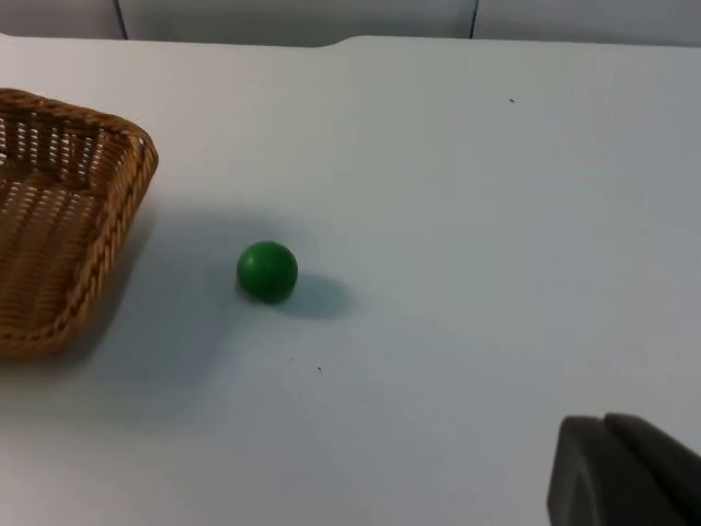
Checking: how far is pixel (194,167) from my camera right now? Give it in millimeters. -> roughly 590 millimeters
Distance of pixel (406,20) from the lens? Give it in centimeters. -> roughly 75.1 centimeters
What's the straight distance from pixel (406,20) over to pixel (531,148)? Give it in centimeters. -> roughly 24.2 centimeters
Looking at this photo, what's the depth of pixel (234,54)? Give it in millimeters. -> roughly 721 millimeters
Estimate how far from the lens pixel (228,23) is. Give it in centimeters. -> roughly 76.9 centimeters
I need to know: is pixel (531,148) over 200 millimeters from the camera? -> yes
